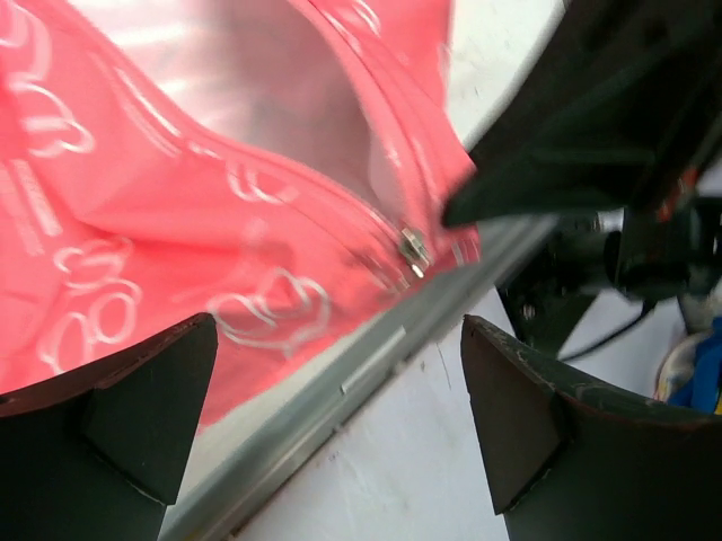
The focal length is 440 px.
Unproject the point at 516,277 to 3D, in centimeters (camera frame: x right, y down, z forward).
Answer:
(15.8, 0.3, 42.7)

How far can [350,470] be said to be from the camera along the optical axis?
308 millimetres

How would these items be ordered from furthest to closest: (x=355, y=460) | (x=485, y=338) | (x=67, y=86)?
(x=355, y=460), (x=67, y=86), (x=485, y=338)

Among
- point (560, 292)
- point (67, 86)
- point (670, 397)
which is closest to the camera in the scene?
point (67, 86)

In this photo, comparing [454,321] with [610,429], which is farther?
[454,321]

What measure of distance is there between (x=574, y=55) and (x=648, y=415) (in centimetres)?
12.3

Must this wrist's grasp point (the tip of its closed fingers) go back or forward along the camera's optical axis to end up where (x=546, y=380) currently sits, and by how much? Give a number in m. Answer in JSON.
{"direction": "back", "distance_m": 0.061}

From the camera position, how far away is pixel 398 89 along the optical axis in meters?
0.150

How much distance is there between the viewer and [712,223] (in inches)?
13.26

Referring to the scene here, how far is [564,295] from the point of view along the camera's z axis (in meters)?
0.466

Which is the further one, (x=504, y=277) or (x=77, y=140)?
(x=504, y=277)

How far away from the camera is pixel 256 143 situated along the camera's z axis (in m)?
0.285

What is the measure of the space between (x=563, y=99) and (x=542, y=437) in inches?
4.23

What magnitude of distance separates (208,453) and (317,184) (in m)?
0.184

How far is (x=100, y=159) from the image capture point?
188mm

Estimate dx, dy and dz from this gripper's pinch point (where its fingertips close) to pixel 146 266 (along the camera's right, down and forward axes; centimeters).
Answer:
(-8.6, -2.0, 4.6)

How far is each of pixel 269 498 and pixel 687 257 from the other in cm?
35.1

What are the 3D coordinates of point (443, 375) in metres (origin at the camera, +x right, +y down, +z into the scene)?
(0.075, 0.083, 0.365)

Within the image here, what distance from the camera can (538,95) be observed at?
0.145 m

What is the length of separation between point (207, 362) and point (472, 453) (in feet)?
1.011

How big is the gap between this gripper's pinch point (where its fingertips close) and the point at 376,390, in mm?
192

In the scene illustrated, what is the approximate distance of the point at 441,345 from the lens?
36.6 cm

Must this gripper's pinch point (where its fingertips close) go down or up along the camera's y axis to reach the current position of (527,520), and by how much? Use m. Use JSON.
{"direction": "down", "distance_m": 0.035}

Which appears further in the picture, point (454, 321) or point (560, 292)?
point (560, 292)

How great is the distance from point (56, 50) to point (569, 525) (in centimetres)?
23.1

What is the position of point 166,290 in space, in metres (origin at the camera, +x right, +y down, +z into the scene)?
(-0.081, 0.007, 0.191)

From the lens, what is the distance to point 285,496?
27.9cm
